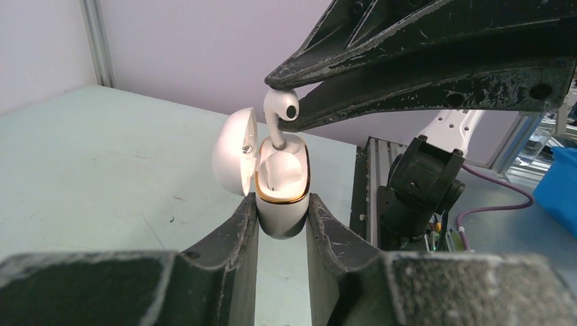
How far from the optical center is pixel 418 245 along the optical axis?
1.396 feet

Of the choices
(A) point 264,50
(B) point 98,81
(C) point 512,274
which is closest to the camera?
(C) point 512,274

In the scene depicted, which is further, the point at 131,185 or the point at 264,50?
the point at 264,50

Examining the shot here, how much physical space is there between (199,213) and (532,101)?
0.406 meters

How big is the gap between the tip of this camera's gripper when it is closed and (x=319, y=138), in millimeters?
552

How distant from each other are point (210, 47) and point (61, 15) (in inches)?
13.04

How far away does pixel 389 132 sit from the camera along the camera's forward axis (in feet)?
2.348

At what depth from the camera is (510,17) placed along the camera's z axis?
107mm

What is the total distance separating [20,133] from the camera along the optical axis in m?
0.541

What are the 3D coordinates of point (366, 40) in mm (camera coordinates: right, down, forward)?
(33, -54, 128)

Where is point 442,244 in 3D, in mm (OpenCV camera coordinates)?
(231, 124, 442)

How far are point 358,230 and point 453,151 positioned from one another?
182 millimetres

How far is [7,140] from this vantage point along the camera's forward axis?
20.35 inches

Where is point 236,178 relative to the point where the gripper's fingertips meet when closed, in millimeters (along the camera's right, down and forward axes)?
(-17, -12, -42)

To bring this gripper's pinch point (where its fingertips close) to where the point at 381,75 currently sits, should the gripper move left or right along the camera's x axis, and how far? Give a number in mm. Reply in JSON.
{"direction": "right", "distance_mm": 43}

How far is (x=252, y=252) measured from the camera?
0.096 m

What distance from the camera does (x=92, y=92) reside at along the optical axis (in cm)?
73.1

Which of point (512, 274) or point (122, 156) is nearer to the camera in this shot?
point (512, 274)

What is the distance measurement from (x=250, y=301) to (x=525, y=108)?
0.137 m

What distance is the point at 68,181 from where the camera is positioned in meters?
0.452

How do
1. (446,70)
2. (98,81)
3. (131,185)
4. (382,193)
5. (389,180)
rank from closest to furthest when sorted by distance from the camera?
(446,70)
(389,180)
(131,185)
(382,193)
(98,81)

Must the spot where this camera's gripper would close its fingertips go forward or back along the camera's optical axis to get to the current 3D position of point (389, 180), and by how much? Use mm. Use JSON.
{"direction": "forward", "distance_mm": 262}

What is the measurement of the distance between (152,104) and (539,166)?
3.182 ft

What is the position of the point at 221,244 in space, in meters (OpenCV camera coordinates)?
(-0.020, 0.023, 0.083)

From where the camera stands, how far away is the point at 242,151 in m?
0.112

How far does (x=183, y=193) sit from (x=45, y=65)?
49.7 centimetres
